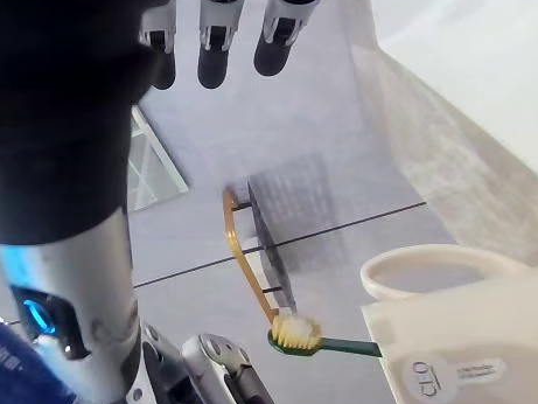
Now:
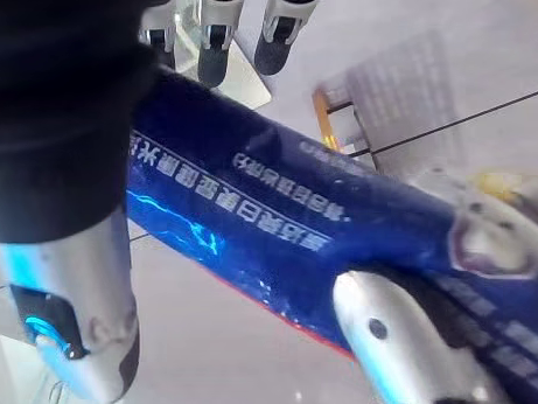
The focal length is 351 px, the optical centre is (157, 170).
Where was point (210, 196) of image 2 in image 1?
hidden
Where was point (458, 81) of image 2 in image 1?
[337, 194]
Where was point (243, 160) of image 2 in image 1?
hidden
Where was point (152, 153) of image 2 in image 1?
hidden
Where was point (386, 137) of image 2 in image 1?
[284, 233]
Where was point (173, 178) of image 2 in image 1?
hidden
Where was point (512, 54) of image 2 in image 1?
[376, 179]
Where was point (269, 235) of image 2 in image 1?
hidden
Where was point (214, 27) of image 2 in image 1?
on the gripper
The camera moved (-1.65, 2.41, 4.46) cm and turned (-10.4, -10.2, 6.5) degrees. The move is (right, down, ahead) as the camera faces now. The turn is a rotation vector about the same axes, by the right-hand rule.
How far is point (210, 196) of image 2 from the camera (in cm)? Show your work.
Same point in image 1: hidden, so can't triangulate
Depth by eye ≈ 10.3 cm
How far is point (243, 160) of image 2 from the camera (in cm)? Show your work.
Same point in image 1: hidden, so can't triangulate
Depth by eye ≈ 10.1 cm
